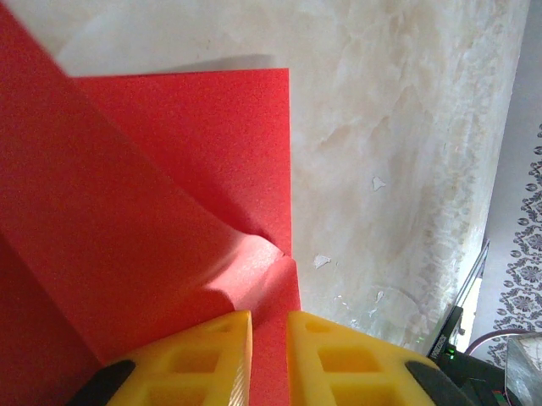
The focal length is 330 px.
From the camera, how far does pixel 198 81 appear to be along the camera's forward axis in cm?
6.9

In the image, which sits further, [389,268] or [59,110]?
[389,268]

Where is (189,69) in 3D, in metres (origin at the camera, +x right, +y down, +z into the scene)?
(-0.016, -0.028, 0.069)

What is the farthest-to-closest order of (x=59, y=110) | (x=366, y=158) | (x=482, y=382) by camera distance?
(x=482, y=382), (x=366, y=158), (x=59, y=110)

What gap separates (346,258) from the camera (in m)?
0.15

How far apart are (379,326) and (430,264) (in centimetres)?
10.2

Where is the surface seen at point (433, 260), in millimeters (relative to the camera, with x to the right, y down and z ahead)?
(142, 46, 280)

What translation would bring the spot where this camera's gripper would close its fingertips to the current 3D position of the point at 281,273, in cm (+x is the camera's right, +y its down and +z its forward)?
(0.4, -1.3, 1.0)

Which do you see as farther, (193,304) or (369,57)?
(369,57)

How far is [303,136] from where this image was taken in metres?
0.10

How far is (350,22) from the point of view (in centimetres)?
11.2

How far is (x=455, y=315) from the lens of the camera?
0.41 metres

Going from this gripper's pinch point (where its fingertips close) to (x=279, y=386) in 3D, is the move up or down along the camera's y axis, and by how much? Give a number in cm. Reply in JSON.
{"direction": "down", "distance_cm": 2.6}

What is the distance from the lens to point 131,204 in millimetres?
62

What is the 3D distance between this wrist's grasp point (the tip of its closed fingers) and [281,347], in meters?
0.02

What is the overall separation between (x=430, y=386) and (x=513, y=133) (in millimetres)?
602

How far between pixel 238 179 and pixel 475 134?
31.7 cm

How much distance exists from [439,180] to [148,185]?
23.5cm

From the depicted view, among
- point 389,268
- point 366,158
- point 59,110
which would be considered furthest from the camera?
point 389,268

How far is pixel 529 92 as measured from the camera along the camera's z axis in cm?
49.2

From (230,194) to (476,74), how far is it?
0.921 feet

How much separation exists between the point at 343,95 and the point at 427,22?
9.0cm

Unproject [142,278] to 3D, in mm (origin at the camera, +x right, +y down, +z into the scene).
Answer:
(-24, 15, 66)

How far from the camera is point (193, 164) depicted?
0.07m

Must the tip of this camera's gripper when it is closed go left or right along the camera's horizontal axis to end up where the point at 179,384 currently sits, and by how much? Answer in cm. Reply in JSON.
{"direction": "left", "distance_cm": 1.6}

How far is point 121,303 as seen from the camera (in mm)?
64
